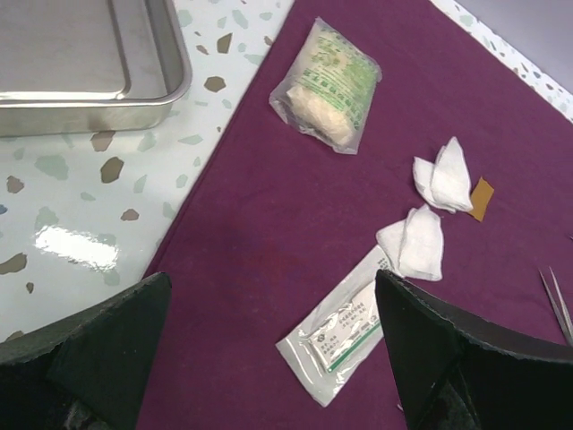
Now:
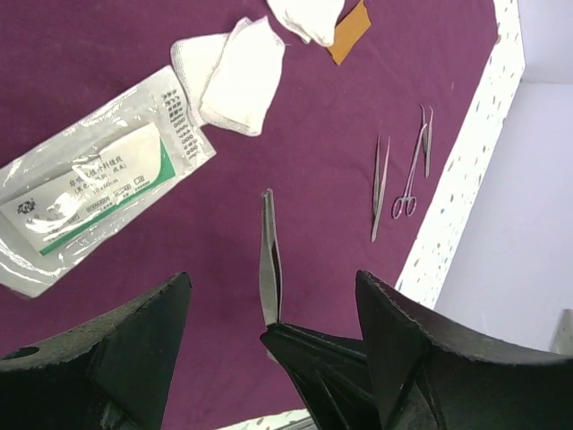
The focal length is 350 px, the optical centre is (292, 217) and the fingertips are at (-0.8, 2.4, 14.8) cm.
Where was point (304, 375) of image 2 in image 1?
out of view
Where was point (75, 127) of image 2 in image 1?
[338, 286]
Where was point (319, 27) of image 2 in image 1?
[460, 200]
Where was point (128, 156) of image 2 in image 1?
[366, 302]
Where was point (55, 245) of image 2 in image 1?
[335, 364]
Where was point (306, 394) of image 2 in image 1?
out of view
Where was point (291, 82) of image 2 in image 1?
[451, 240]
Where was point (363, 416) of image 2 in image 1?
out of view
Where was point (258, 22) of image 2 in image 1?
[421, 208]
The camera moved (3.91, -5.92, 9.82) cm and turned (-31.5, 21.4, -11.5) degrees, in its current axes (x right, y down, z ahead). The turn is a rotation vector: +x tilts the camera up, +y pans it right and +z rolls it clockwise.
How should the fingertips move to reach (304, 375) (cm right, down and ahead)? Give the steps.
In image 1: out of view, so can't triangulate
Estimated depth ≈ 21.2 cm
Right of the camera = (x - centre x) * depth / focal length = (304 - 292) * 21.2 / 350 = 0.7 cm
Down from the camera = (y - centre y) * depth / focal length = (375 - 217) * 21.2 / 350 = 9.6 cm
Offset = (right, down, depth) - fingertips = (0.7, 9.6, 21.2) - (-0.8, 2.4, 14.8) = (1.5, 7.2, 6.4) cm
Is that point where the fingertips would close? no
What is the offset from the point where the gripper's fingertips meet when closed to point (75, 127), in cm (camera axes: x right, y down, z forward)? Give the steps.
In image 1: (338, 286)
Lens distortion: small
With the camera's turn undone = (338, 286) rotated by (31.5, -21.4, 11.5) degrees = (207, 79)
Disparity in x = 207 - 75 = 132 px
Pixels from centre = 207 - 292 = -85 px
Depth = (focal length * move right - pixels from centre * move ahead) / disparity = (350 * 3.91 - (-85) * 9.82) / 132 = (1368.5 - (-834.7)) / 132 = 2203.2 / 132 = 16.7 cm
Right of the camera ≈ -10.5 cm
Down from the camera ≈ -4.4 cm
Offset = (right, down, depth) - fingertips = (-10.5, -4.4, 16.7) - (-0.8, 2.4, 14.8) = (-9.7, -6.8, 1.9) cm
Is that point where the fingertips would close? no
